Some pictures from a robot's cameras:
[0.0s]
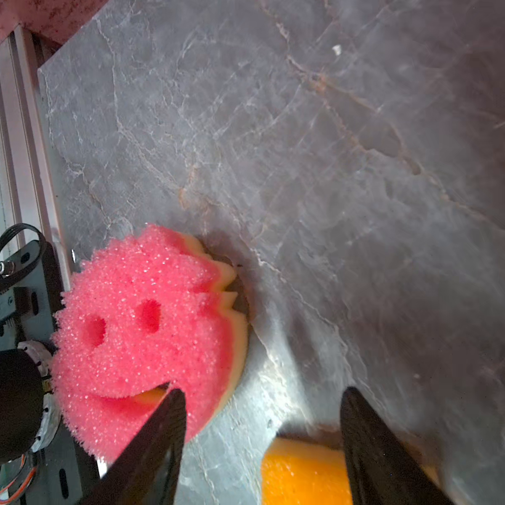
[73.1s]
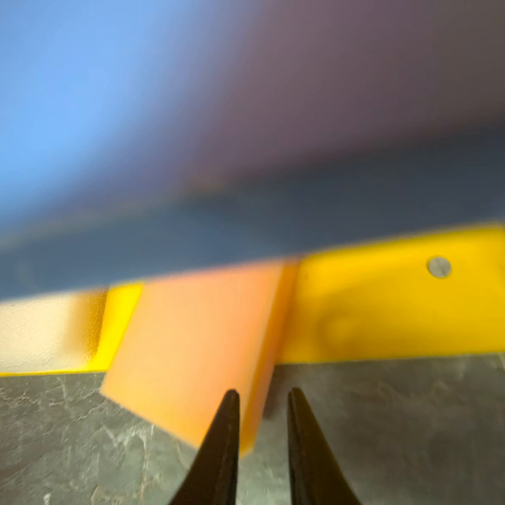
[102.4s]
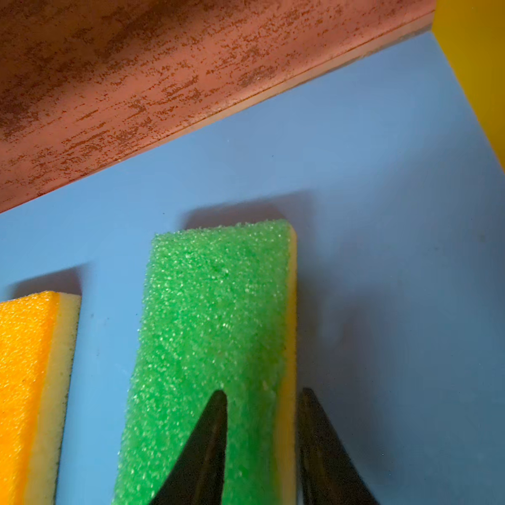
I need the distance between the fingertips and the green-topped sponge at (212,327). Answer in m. 0.033 m
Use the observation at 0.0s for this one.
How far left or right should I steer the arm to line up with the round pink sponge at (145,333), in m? 0.053 m left
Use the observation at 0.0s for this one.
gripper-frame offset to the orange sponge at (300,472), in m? 0.019 m right; 0.046 m down; 0.005 m forward
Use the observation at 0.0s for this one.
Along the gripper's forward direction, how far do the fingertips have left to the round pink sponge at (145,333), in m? 0.044 m
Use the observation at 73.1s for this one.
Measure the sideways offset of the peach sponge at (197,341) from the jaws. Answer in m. 0.025 m left
